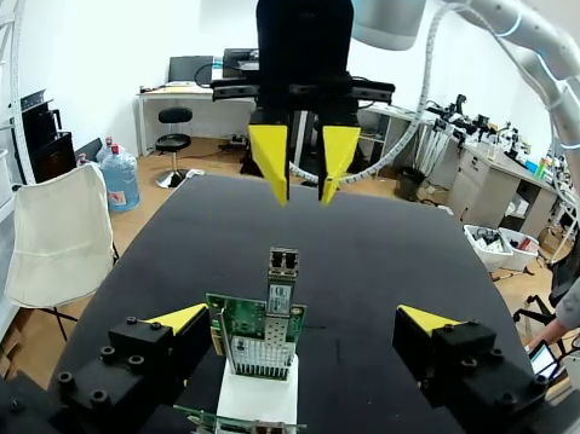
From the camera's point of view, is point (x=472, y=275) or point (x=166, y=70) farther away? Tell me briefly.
point (x=166, y=70)
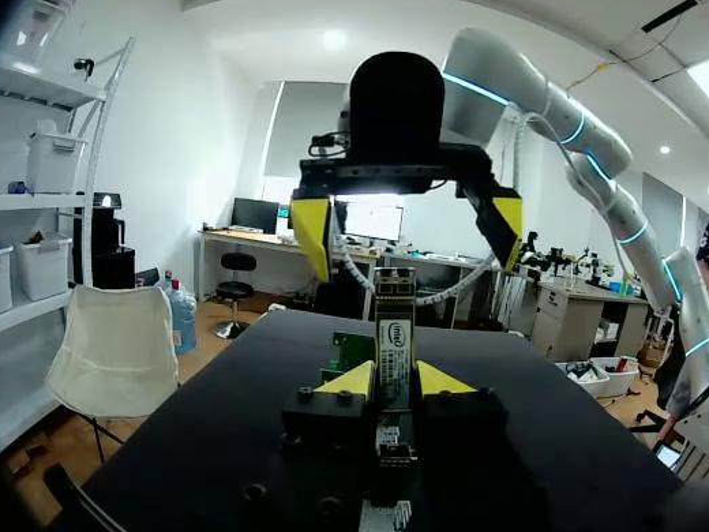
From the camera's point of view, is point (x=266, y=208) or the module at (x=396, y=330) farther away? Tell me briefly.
point (x=266, y=208)
